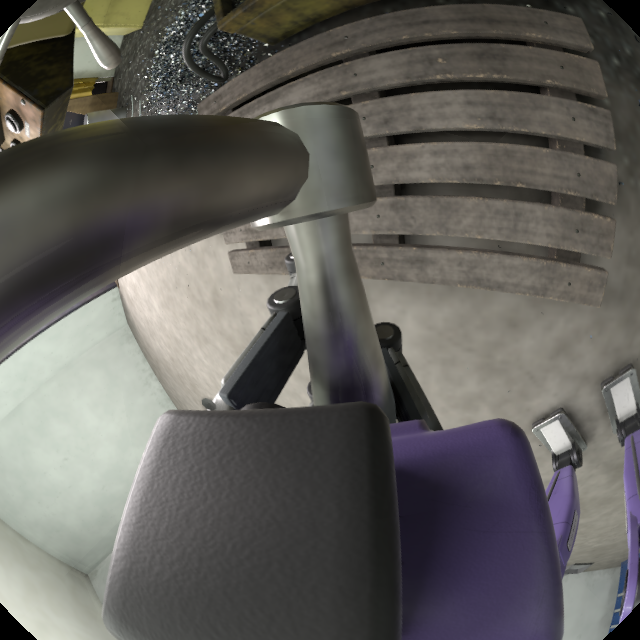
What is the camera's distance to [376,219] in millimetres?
388

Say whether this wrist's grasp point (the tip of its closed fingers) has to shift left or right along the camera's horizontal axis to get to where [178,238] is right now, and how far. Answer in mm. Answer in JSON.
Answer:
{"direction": "left", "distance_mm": 28}

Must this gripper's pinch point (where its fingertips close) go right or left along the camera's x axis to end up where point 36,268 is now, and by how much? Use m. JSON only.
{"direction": "left", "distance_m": 0.035}

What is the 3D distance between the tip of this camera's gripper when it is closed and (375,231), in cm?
29.0

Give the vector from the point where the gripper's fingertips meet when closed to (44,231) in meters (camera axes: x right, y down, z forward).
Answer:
(-0.034, 0.007, -0.142)

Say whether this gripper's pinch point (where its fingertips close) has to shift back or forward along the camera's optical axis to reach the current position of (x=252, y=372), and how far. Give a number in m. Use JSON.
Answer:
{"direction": "back", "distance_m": 0.084}

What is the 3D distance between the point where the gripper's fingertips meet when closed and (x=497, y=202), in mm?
305

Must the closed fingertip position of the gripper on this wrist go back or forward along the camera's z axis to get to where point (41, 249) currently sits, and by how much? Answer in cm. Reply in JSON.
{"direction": "back", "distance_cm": 14.2}

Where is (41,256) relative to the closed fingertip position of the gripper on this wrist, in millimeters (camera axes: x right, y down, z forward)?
(-34, 9, -141)

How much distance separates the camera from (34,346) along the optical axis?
42.86 inches

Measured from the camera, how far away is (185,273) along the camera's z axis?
92.4 cm

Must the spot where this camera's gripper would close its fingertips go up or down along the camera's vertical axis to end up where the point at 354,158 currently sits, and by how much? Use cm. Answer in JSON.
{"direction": "up", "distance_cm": 1.6}

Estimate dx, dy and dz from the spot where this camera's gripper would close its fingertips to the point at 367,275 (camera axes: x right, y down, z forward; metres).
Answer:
(0.074, -0.065, 0.296)

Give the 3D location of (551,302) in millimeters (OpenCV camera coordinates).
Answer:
(423, -32, 335)

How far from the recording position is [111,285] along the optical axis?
5.354 ft

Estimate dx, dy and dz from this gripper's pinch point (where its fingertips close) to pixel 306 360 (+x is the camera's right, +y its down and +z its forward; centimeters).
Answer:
(-5.2, 13.8, 62.1)

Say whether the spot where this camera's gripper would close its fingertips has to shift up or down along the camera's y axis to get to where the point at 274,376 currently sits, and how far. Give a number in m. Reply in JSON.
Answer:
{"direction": "down", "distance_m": 0.032}
